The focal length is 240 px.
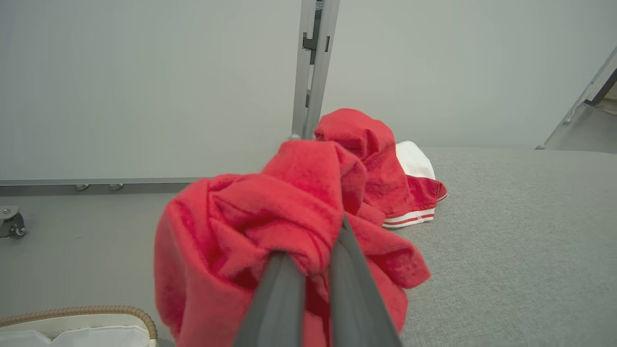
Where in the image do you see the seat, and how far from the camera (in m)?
(506, 216), 0.335 m

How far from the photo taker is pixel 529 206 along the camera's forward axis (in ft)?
1.181

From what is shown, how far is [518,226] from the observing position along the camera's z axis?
319 millimetres

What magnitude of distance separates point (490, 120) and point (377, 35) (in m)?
0.501

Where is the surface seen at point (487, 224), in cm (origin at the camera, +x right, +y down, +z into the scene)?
(23.9, 4.4, 31.8)

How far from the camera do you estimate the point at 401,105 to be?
68.7 cm

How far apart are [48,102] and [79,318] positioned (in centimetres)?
51.6

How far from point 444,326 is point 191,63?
2.159ft

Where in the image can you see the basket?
(140, 318)

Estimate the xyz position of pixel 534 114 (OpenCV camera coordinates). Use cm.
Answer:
(77.0, -26.4, 79.4)

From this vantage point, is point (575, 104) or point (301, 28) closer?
point (301, 28)

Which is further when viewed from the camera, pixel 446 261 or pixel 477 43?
pixel 477 43

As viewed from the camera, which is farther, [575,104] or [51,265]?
[575,104]

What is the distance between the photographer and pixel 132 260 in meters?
0.607

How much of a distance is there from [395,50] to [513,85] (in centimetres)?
42.6

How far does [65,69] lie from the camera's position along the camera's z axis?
1.630 feet

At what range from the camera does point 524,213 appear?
0.344m

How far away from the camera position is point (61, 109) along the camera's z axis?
0.547 m

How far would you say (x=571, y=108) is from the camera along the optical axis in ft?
2.666
